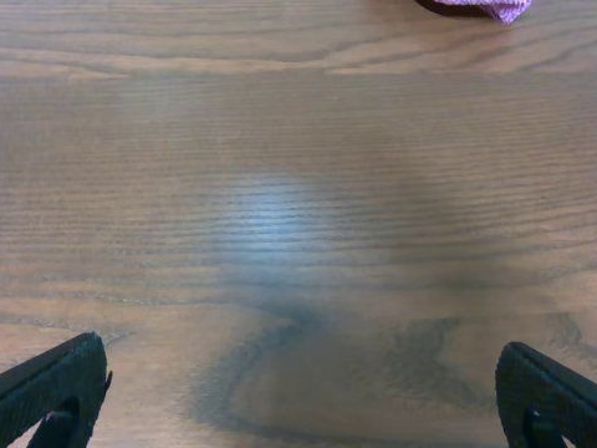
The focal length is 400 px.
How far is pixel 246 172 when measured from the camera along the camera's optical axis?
23.8 cm

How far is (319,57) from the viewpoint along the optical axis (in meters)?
0.29

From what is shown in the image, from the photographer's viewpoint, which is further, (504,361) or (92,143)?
(92,143)

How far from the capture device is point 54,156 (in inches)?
9.49

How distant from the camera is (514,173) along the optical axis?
0.795ft

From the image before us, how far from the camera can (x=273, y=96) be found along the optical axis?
0.27 meters

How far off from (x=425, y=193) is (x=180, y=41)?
0.689 ft

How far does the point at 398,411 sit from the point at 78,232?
0.18m

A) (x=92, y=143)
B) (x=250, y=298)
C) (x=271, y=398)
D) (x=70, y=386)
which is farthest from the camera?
(x=92, y=143)

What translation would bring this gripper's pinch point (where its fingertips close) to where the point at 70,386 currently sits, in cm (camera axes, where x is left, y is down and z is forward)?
(4.8, 0.0, -1.1)

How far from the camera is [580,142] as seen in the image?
0.843 feet

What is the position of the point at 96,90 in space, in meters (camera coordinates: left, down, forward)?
(0.136, -0.090, 0.271)

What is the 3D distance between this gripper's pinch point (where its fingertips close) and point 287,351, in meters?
0.09

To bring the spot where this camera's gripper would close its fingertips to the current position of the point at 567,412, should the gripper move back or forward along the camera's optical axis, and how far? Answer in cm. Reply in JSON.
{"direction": "back", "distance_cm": 2.6}

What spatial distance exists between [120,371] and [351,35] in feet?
0.90

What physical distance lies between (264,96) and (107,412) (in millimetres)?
203

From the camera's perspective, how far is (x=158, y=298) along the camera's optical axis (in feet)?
0.65

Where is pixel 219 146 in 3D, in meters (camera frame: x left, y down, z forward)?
(0.048, -0.048, 0.248)

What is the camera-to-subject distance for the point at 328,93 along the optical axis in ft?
0.90

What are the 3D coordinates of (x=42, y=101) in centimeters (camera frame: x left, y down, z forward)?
(16.9, -8.1, 26.4)

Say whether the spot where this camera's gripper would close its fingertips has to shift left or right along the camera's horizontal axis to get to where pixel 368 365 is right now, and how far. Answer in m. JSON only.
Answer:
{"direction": "right", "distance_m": 0.032}

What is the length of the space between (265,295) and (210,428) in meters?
0.06

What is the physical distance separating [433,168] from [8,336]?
0.786 ft

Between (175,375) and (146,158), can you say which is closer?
(175,375)

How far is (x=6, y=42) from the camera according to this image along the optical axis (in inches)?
11.53

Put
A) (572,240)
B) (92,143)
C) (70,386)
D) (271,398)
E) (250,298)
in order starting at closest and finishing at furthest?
(70,386), (271,398), (250,298), (572,240), (92,143)

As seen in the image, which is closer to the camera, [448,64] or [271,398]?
[271,398]
